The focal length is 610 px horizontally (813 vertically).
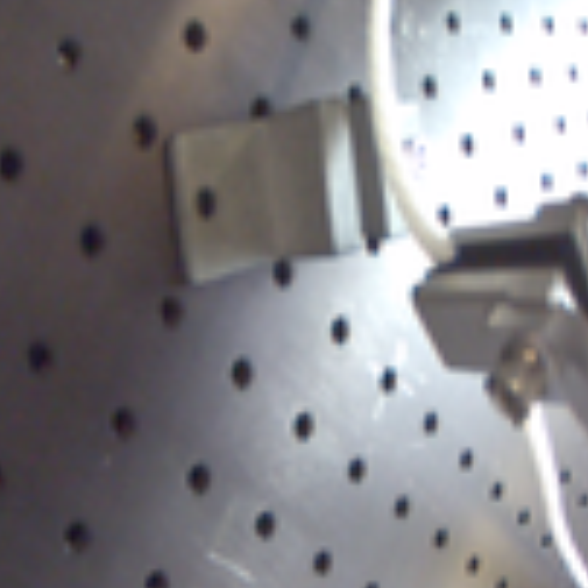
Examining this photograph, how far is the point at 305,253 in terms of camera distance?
16.0 cm

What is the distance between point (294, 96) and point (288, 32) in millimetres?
15

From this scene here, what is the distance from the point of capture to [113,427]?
0.155m

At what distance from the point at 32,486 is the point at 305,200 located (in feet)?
0.285

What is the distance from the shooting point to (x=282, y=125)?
0.521 feet

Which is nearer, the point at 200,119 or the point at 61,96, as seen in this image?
the point at 61,96

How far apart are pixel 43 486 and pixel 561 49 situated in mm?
253

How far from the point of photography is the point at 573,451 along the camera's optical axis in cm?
27.3

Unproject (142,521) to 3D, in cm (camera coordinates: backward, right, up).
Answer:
(-15.3, -4.0, -4.5)

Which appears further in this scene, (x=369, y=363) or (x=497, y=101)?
(x=497, y=101)

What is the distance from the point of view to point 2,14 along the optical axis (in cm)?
12.8

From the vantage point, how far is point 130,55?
14.7 cm

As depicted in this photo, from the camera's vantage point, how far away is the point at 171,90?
154 mm

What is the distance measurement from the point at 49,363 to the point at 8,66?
54mm

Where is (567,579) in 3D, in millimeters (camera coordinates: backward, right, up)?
(-278, 139, -110)

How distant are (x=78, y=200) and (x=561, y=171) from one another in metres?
0.212

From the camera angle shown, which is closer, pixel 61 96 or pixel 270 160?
pixel 61 96

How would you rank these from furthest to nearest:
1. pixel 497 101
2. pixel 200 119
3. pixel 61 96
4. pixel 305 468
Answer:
pixel 497 101 > pixel 305 468 > pixel 200 119 > pixel 61 96

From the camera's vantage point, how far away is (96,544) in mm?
145

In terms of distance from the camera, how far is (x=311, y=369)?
0.597 ft

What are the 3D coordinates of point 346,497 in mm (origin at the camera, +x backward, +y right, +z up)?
(-191, 17, -49)

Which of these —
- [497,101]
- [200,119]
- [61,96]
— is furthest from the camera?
[497,101]

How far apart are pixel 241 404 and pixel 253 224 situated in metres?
0.038
